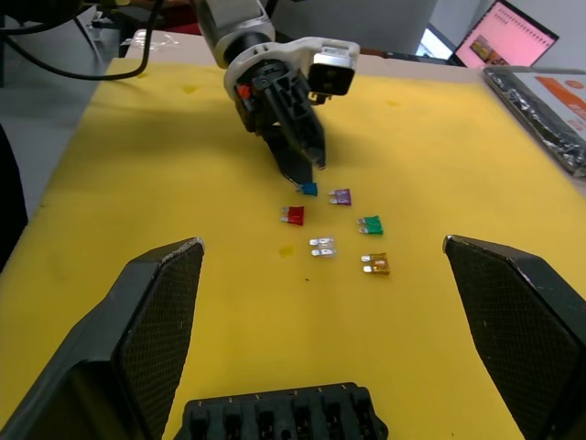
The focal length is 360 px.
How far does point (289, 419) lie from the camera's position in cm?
17.2

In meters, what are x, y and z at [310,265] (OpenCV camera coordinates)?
(0.011, 0.033, 0.264)

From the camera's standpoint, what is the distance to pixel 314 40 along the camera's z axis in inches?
12.47

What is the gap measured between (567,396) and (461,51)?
146.9 centimetres

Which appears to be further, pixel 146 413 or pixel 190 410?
pixel 190 410

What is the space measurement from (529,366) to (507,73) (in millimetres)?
667

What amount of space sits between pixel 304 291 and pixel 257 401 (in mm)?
85

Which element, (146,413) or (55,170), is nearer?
(146,413)

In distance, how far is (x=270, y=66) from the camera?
29.4 cm

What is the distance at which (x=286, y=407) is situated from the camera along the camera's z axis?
176mm

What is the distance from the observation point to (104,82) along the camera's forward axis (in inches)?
15.16

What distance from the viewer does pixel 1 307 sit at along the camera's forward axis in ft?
0.689

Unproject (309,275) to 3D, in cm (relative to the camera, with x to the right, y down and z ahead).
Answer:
(0.9, 4.0, 25.7)

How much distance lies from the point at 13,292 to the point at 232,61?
23.8cm

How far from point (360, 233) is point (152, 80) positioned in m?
0.293

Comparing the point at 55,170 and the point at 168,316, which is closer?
the point at 168,316

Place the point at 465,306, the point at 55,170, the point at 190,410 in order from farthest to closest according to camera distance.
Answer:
the point at 55,170
the point at 190,410
the point at 465,306

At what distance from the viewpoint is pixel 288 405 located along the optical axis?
17.7cm

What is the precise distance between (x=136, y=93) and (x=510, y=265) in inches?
15.73

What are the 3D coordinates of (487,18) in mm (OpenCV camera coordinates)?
(638, -669, 1193)

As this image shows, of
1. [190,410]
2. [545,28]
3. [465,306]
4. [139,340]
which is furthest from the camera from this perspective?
[545,28]

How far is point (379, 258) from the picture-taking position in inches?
10.83

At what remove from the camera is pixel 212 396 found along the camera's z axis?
19.4 cm
